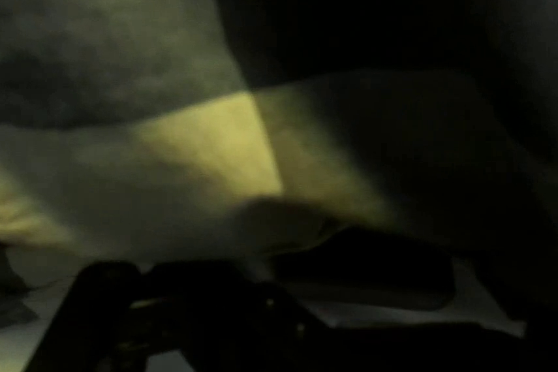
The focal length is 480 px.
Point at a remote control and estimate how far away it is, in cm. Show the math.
Pixel: (373, 271)
Edge pixels: (270, 258), (454, 275)
Size in the image = √((454 - 270)² + (275 - 258)²) = 185 px
True size ≈ 5.3 cm
Distance from the camera = focal length · true size / size in the image = 480 · 5.3 / 185 = 13.8 cm
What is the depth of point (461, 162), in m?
0.07
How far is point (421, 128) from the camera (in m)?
0.07
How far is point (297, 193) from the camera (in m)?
0.07
